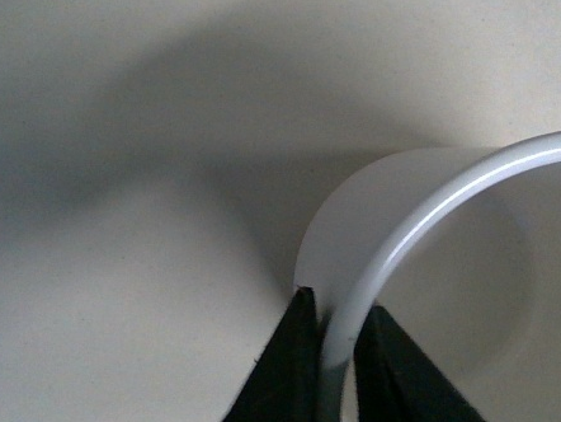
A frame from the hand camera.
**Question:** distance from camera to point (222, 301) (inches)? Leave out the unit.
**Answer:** 6.4

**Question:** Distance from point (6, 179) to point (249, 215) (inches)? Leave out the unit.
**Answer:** 3.1

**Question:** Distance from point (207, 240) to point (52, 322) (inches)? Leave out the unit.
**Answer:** 2.2

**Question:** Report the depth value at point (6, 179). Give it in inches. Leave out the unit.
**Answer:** 6.3

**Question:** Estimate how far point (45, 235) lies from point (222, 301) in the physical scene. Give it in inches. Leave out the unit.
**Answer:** 2.4

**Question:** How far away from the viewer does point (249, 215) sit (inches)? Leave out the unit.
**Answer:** 6.3

